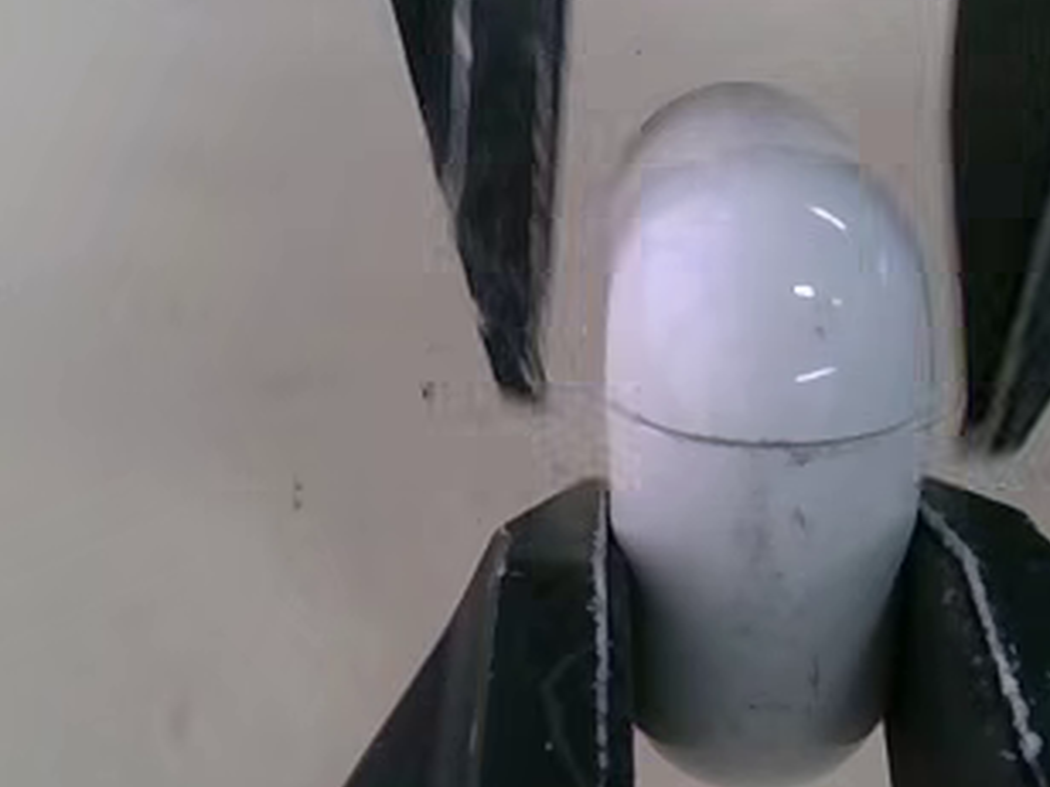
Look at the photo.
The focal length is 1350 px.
will need to grip the white earbud case, how wide is it
Measure in cm.

Somewhere near 1.9 centimetres.

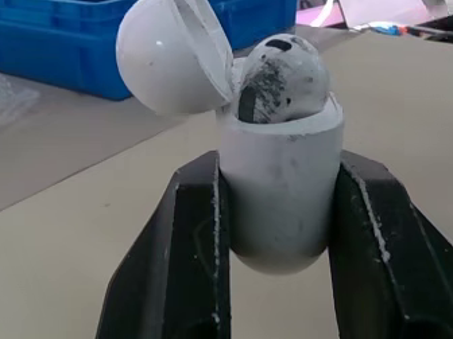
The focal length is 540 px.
will need to grip the seated earbud, how wide is it
Measure in cm.

Somewhere near 1.3 centimetres.

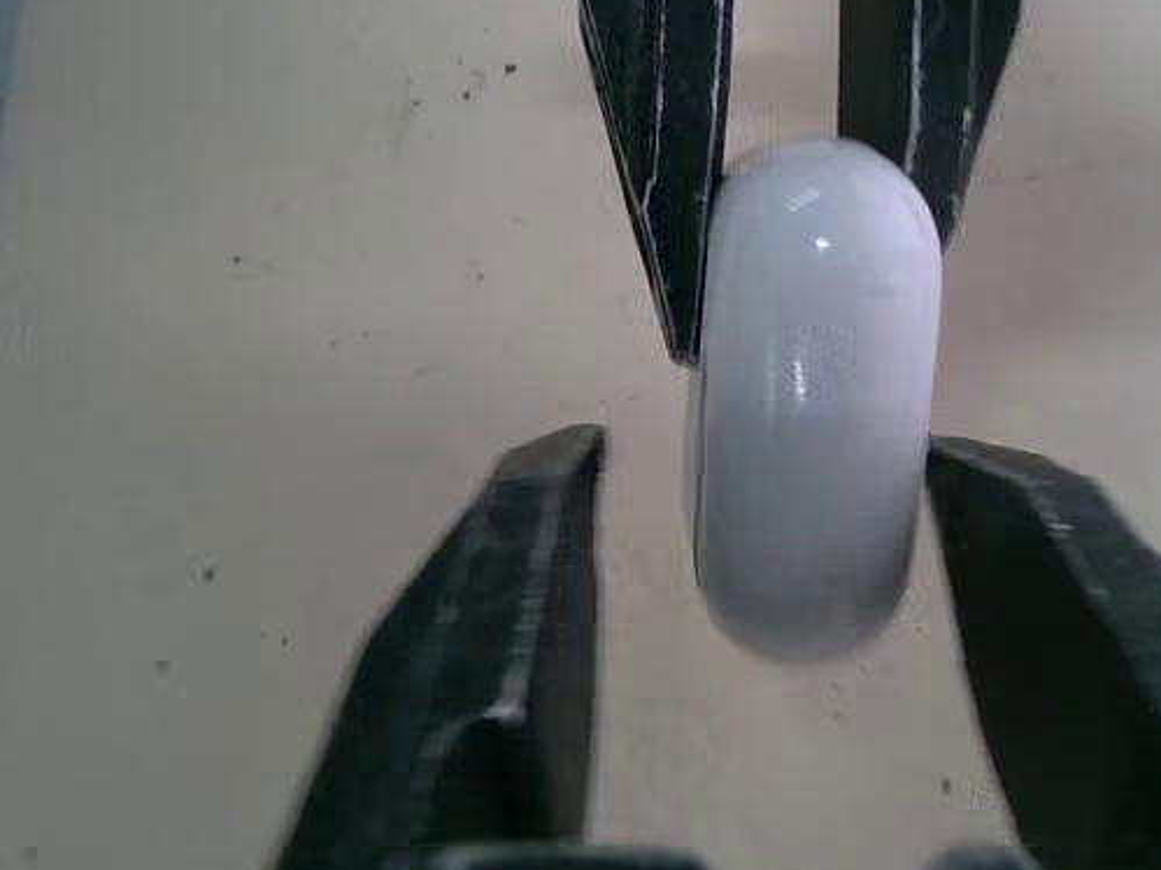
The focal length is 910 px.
will need to grip the case, how wide is it
Measure in cm.

Somewhere near 2.2 centimetres.

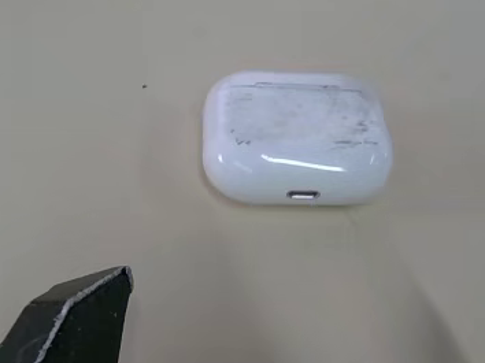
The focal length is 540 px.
will need to grip the earbud case, how wide is it
Measure in cm.

Somewhere near 5.1 centimetres.

